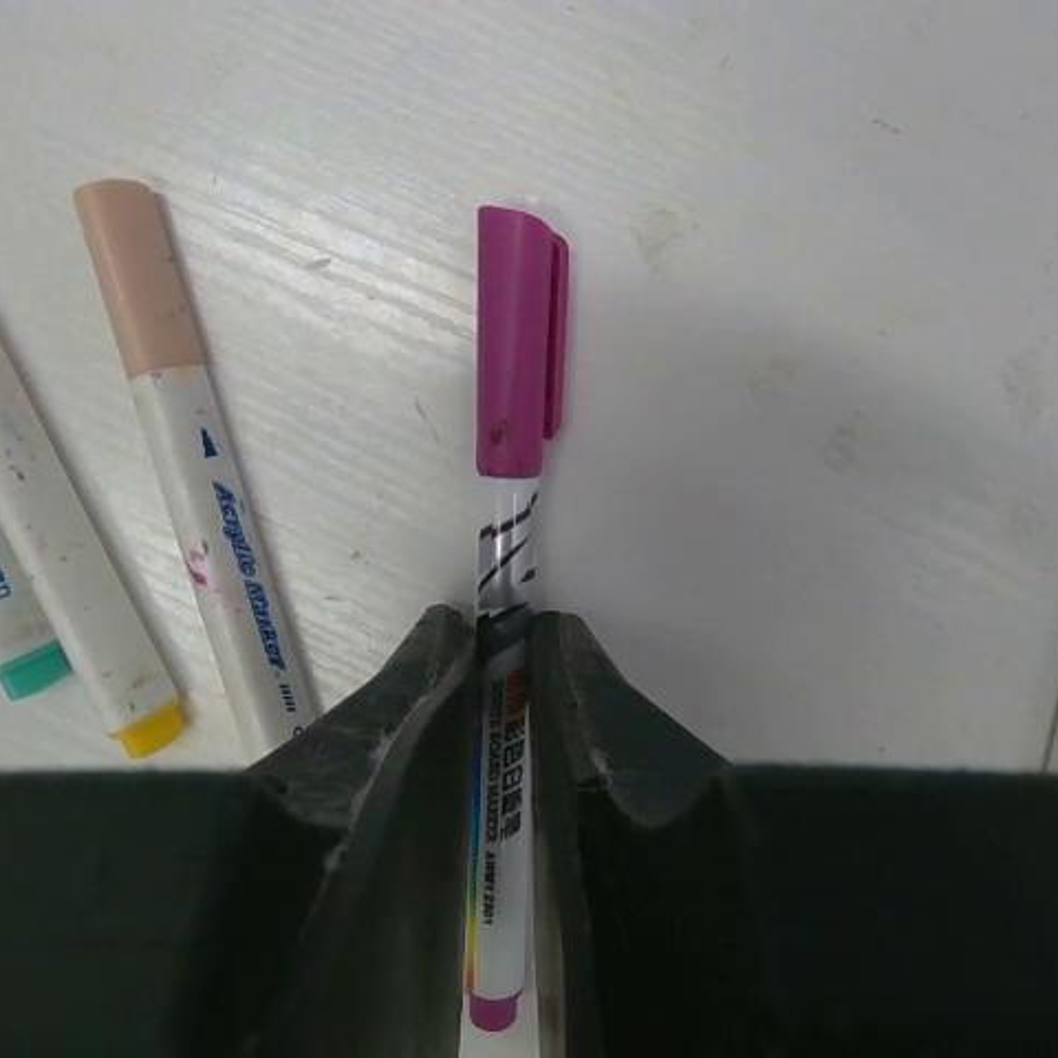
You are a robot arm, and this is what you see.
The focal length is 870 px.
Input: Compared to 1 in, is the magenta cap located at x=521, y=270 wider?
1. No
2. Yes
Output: 1
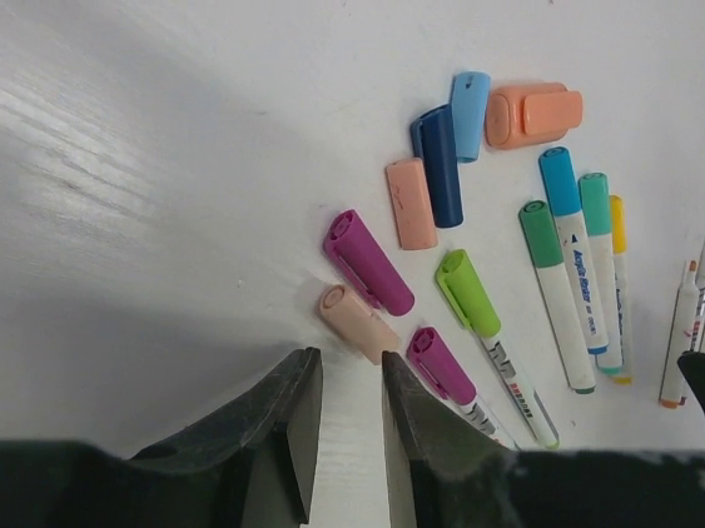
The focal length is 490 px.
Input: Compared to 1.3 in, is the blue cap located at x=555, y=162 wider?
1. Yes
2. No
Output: 2
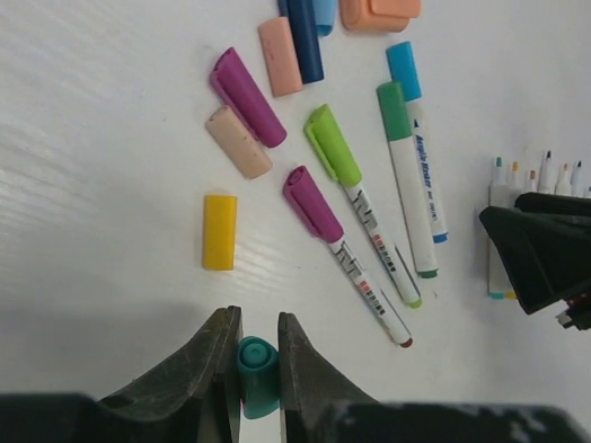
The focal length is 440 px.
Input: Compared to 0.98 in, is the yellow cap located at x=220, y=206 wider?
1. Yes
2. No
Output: 2
